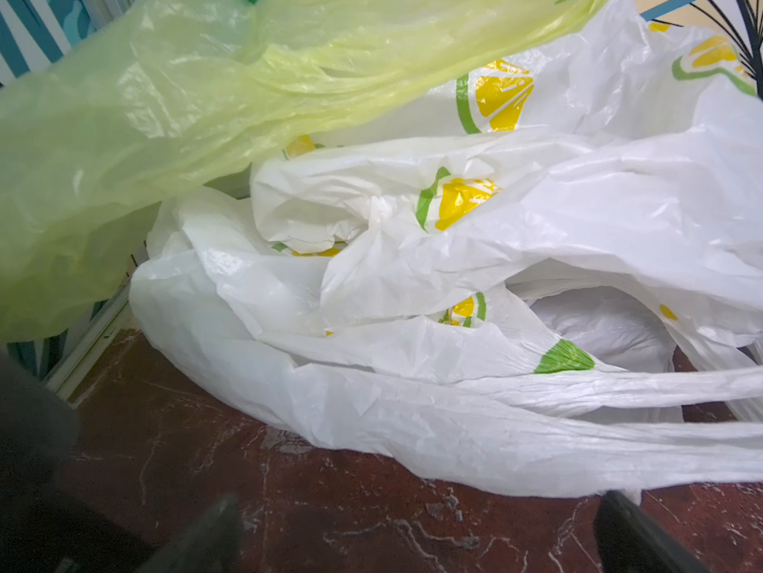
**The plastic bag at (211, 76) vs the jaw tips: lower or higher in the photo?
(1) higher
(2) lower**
1

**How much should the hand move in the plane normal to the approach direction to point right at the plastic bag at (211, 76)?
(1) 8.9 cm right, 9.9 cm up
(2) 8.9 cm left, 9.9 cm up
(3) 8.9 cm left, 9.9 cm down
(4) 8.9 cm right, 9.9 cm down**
2

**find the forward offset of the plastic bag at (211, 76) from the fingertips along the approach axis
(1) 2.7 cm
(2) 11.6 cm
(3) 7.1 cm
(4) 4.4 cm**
2

